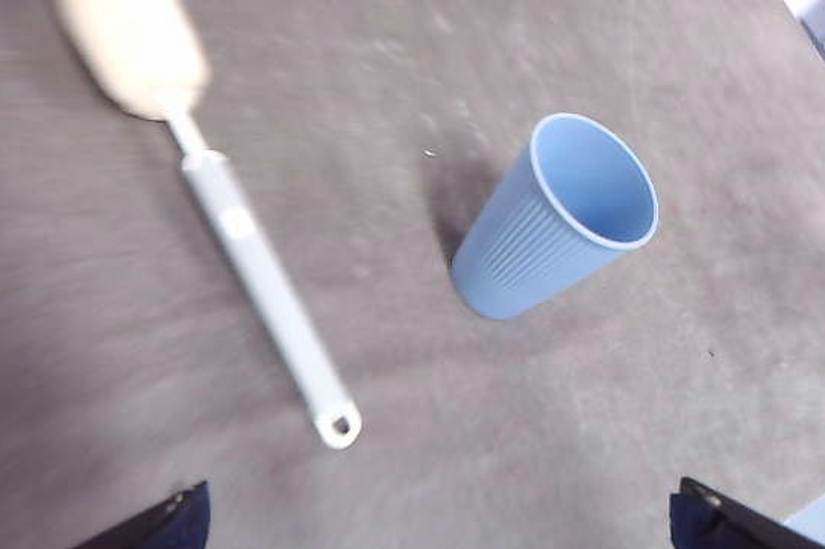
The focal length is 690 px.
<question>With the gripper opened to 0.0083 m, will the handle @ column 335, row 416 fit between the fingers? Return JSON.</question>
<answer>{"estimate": false}</answer>
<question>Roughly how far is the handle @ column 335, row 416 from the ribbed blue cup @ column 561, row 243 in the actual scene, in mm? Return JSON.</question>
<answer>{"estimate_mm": 143}</answer>
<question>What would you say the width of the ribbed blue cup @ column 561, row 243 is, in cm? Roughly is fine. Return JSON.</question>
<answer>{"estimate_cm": 7}</answer>
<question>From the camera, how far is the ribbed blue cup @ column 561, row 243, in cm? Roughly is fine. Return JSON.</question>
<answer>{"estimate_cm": 34}</answer>
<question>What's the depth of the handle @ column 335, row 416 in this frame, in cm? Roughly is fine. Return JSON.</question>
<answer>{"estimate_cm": 35}</answer>
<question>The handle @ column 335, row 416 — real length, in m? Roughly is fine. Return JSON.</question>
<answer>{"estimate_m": 0.17}</answer>
